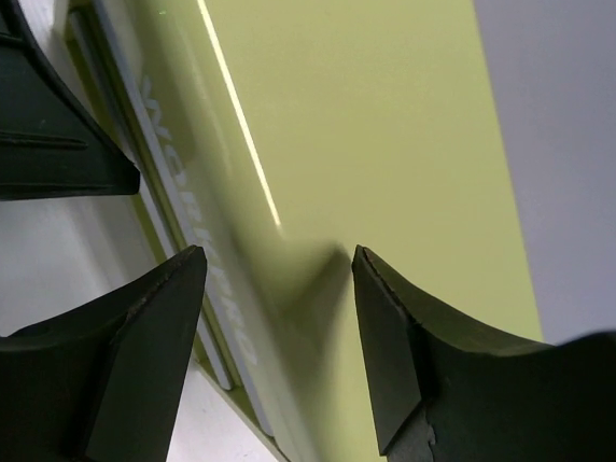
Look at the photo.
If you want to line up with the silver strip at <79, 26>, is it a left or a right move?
Left.
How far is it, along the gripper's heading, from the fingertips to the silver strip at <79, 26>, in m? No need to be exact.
0.13 m.
